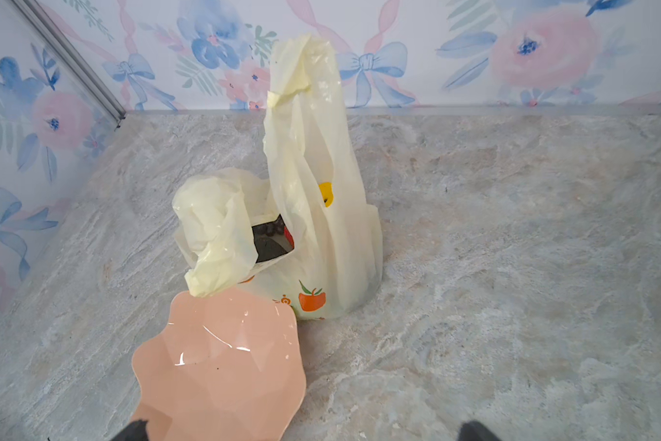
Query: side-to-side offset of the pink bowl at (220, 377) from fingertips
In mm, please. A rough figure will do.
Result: left: 132 mm
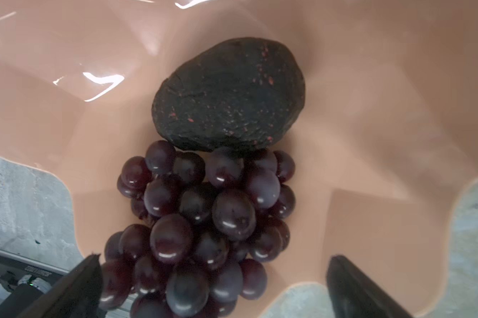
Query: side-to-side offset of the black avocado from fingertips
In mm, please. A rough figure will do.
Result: right: 4 mm
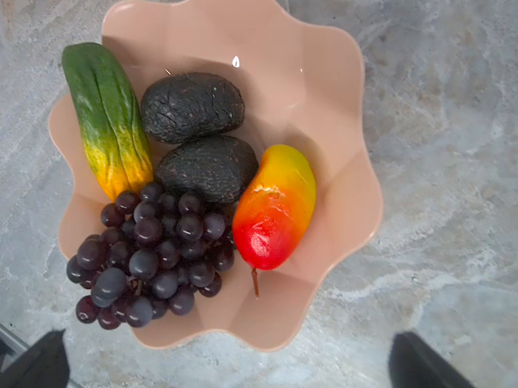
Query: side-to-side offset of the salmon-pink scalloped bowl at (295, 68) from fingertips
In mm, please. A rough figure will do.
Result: right: 43 mm
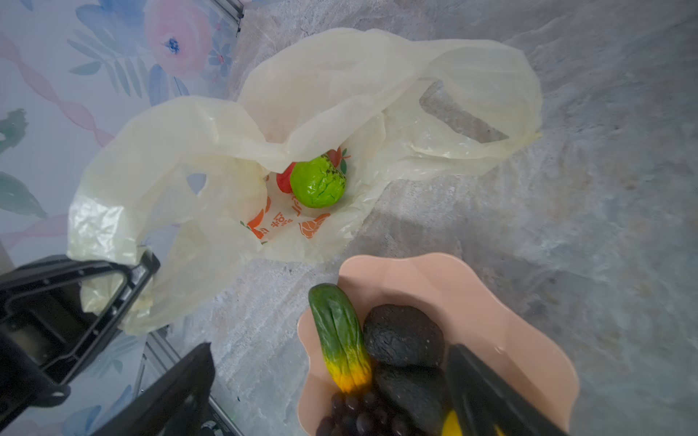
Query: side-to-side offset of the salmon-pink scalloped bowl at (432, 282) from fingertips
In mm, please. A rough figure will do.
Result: right: 98 mm
